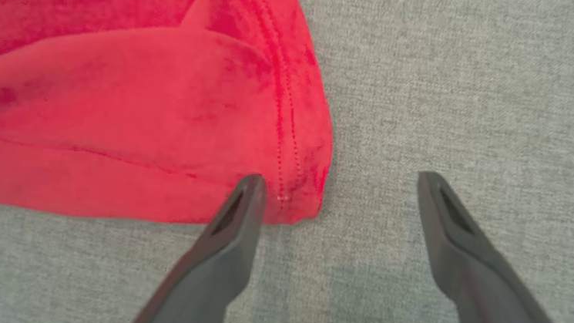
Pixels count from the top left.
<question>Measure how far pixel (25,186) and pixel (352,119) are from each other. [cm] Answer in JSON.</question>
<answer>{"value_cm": 11.9}</answer>
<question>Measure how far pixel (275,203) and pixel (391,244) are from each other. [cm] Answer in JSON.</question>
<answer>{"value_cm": 4.4}</answer>
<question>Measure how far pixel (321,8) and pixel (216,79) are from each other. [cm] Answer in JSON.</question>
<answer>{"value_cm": 5.4}</answer>
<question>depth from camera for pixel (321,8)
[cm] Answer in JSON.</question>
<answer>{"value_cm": 14.9}</answer>
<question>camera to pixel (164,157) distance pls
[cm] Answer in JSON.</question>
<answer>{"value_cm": 13.0}</answer>
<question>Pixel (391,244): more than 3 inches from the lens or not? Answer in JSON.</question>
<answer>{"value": true}</answer>
